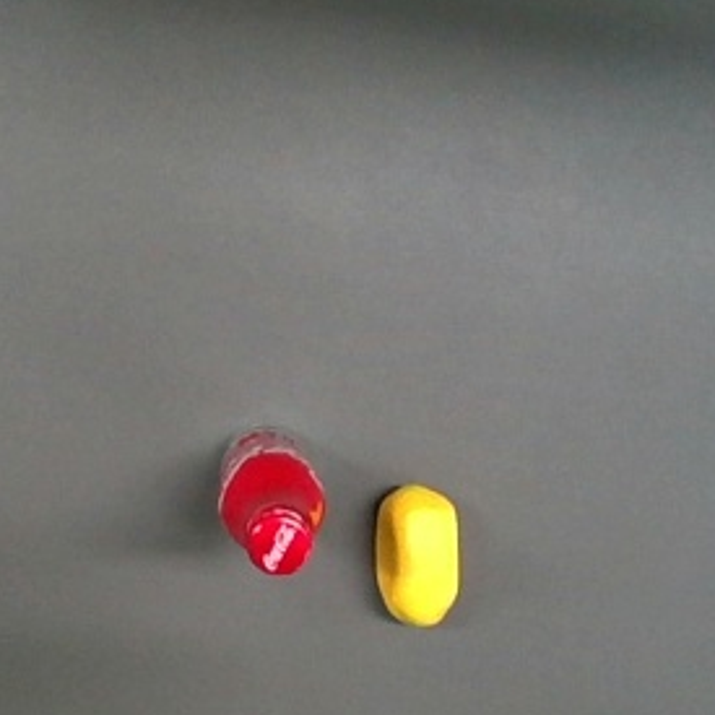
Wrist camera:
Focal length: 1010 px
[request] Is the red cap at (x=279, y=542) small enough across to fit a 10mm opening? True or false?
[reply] False.
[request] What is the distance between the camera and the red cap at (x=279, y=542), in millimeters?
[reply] The depth is 417mm.
